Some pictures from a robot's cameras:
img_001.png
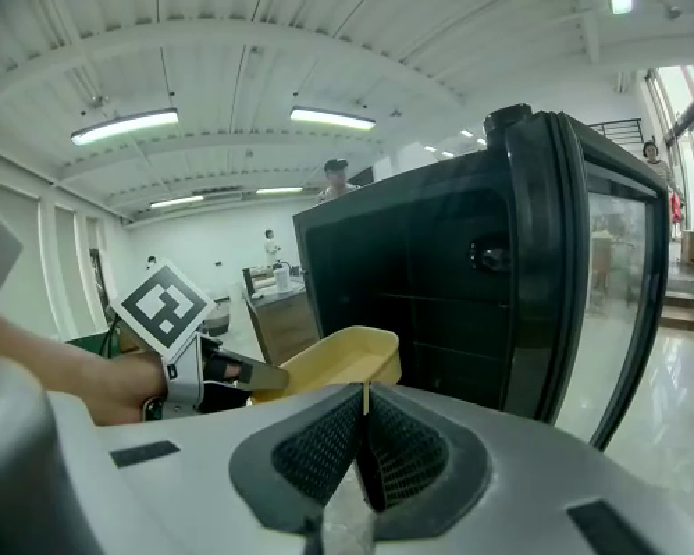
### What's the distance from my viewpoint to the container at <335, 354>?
Along the camera's viewing axis, the container at <335, 354> is 1.0ft out.

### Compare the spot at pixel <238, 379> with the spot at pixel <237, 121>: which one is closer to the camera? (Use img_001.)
Between the spot at pixel <238, 379> and the spot at pixel <237, 121>, the one more in the foreground is the spot at pixel <238, 379>.

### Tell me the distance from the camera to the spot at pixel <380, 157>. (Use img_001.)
The camera sees the spot at pixel <380, 157> at a depth of 13.3ft.

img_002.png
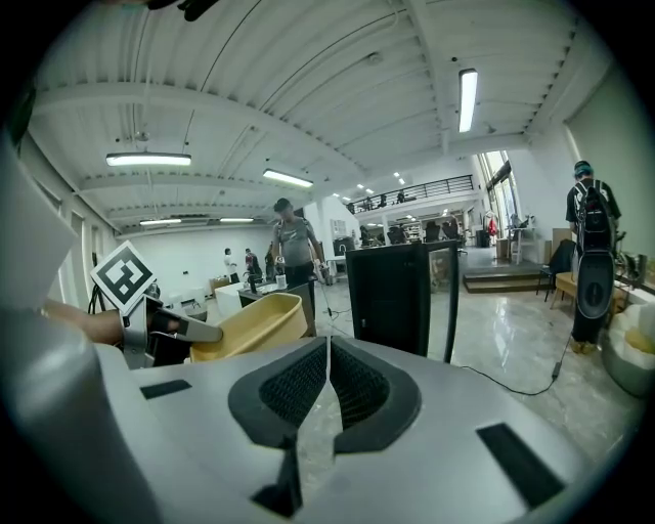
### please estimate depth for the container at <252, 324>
The container at <252, 324> is at a depth of 0.8ft.

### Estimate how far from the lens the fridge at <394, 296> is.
Seen from the camera, the fridge at <394, 296> lies at a depth of 2.6ft.

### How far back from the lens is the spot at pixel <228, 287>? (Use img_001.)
The distance between the camera and the spot at pixel <228, 287> comes out to 17.2ft.

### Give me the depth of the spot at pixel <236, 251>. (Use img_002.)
In camera coordinates, the spot at pixel <236, 251> has a depth of 16.8ft.

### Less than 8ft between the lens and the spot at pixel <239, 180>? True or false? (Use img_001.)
False

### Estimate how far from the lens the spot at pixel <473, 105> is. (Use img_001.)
From where the picture was taken, the spot at pixel <473, 105> is about 7.3ft away.

